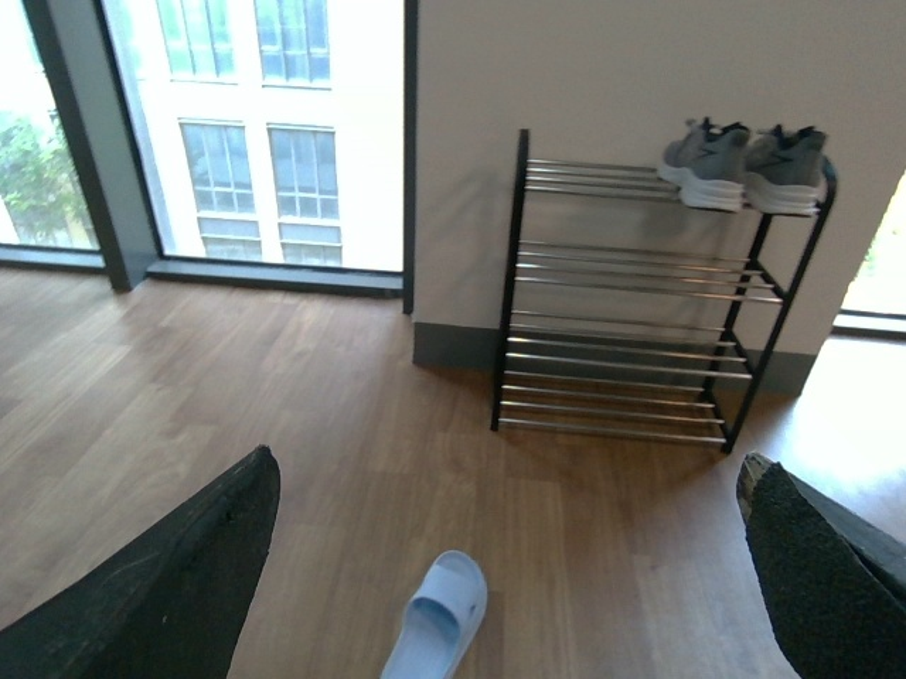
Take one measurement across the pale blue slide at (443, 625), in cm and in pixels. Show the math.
True size ≈ 9.0 cm
Edges: (406, 607), (472, 640)
Size in pixels = √((472 − 406)² + (640 − 607)²) = 74 px
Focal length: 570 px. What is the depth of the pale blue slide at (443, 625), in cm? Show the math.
Distance = focal length × true size ÷ size in pixels = 570 × 9.0 ÷ 74 = 69.3 cm
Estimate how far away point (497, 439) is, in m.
0.983
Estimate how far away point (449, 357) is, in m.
1.190
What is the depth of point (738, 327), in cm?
113.9
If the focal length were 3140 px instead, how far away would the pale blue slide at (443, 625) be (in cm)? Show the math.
Distance = focal length × true size ÷ size in pixels = 3140 × 9.0 ÷ 74 = 381.9 cm
